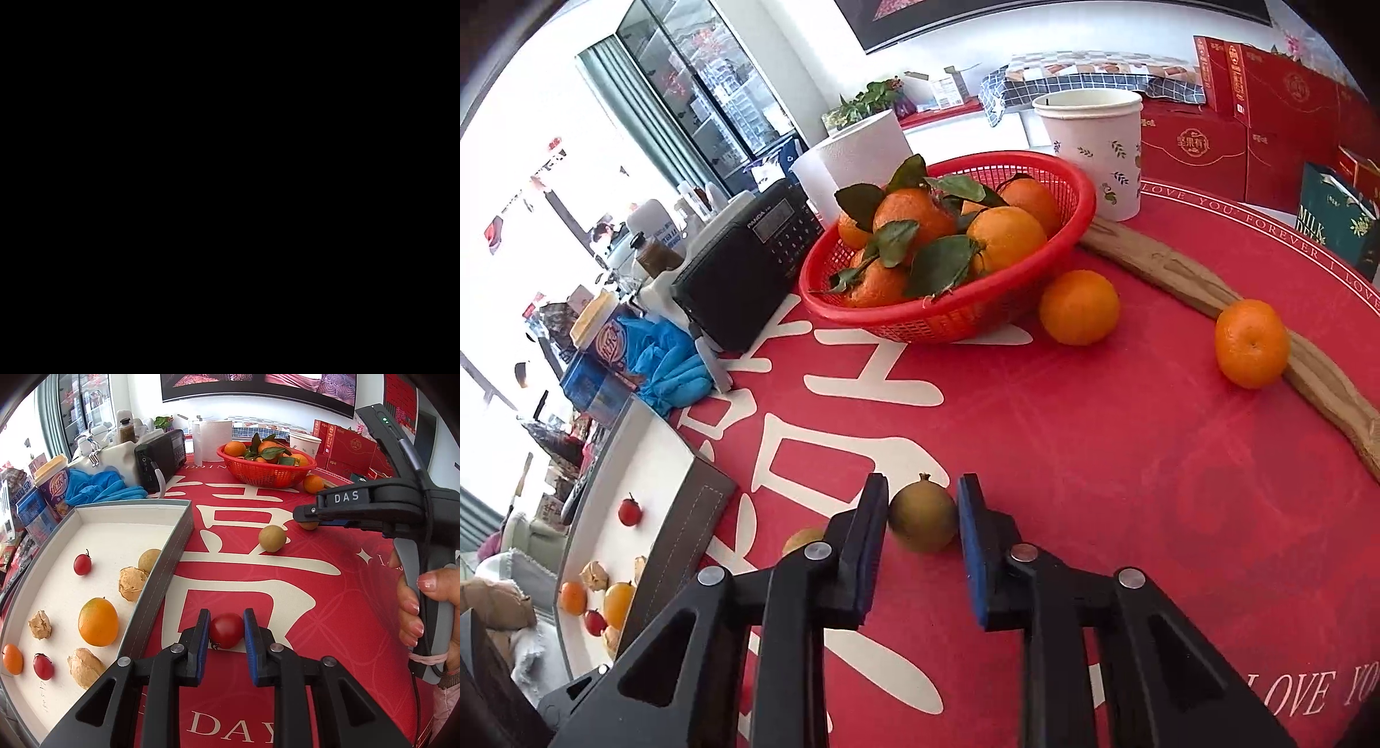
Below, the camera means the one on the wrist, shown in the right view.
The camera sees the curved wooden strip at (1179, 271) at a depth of 13.7 cm.
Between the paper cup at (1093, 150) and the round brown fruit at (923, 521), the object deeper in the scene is the paper cup.
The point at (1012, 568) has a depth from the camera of 7.6 cm.
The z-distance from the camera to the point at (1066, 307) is 13.1 cm.
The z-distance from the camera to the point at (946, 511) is 11.4 cm.
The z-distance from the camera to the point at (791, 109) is 128.0 cm.
